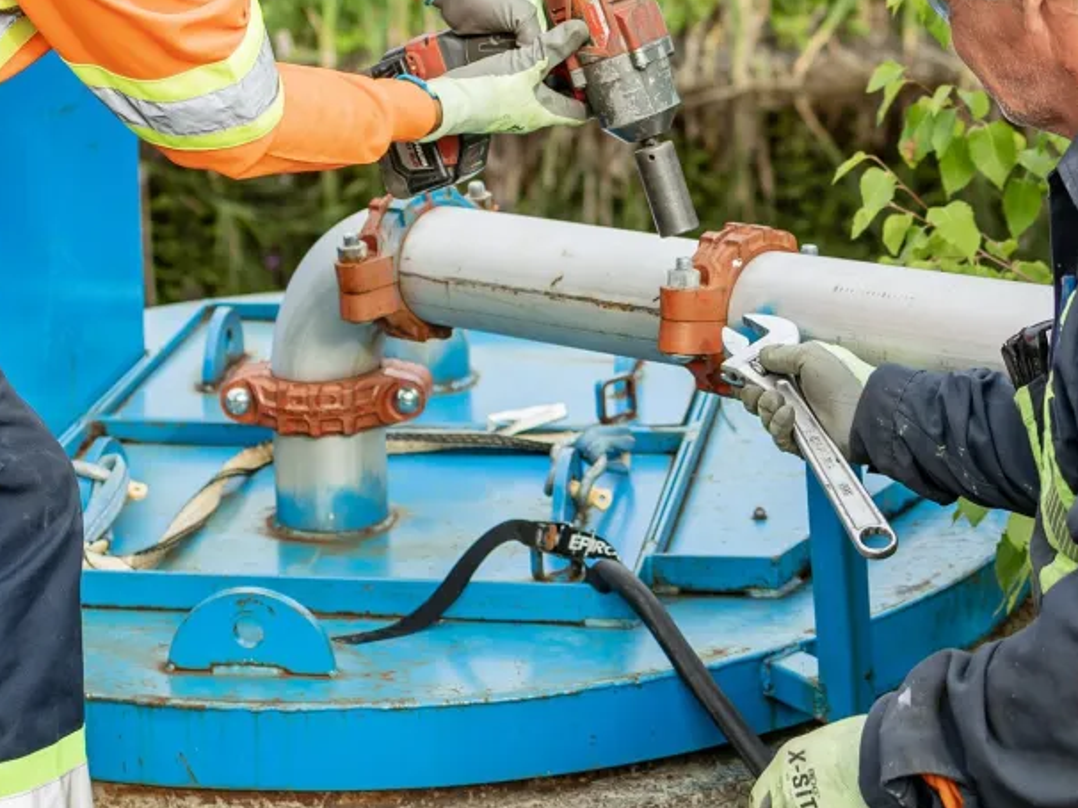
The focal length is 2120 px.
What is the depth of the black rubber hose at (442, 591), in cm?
282.2
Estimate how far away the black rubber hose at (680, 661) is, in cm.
262.3
